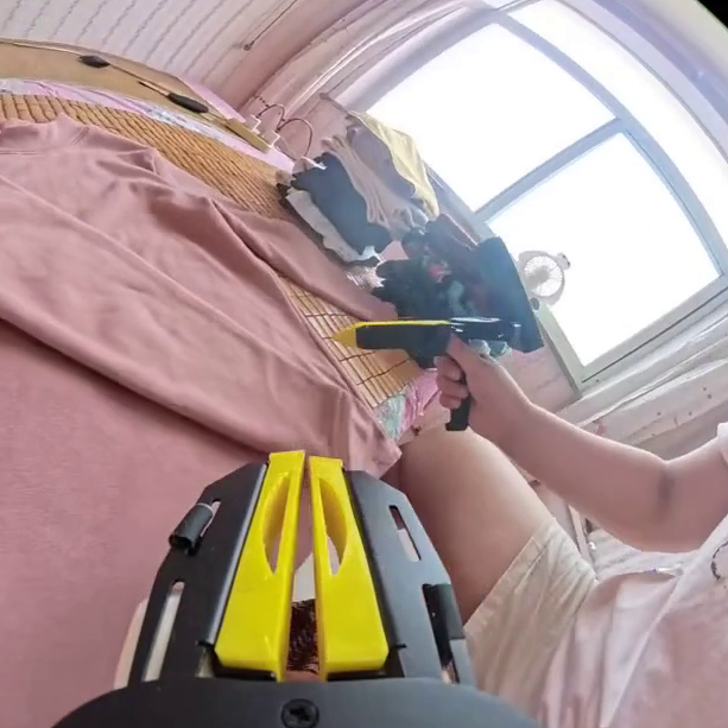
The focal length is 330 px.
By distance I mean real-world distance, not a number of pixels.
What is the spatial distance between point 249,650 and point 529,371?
225.0cm

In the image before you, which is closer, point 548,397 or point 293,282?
point 293,282

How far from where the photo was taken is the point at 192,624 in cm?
4.8

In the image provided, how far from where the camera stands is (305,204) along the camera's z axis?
0.84 metres

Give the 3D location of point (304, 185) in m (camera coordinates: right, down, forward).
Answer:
(-0.139, -0.477, 0.838)

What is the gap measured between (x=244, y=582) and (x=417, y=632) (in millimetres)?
41

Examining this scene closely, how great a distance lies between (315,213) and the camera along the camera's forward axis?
84.4 centimetres

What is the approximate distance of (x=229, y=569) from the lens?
0.06m

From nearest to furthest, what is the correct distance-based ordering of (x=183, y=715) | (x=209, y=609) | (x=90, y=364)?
(x=183, y=715), (x=209, y=609), (x=90, y=364)

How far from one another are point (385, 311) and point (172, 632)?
82.8 centimetres

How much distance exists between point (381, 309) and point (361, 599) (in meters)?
0.81

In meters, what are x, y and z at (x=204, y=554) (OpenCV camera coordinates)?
(-0.038, 0.045, 0.066)

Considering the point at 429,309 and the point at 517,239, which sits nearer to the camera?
the point at 429,309

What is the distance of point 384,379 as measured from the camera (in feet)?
2.01

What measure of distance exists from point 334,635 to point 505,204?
7.787 ft

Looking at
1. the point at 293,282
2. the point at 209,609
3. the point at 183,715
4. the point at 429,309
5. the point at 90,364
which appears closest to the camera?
the point at 183,715

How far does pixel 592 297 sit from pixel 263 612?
94.53 inches

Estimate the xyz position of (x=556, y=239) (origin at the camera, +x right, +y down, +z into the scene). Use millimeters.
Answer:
(1195, -829, 1913)

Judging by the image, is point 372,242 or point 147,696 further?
point 372,242

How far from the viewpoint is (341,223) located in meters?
0.85

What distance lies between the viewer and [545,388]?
2008mm

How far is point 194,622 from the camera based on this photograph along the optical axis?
4.8 centimetres

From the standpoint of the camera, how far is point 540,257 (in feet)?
5.84
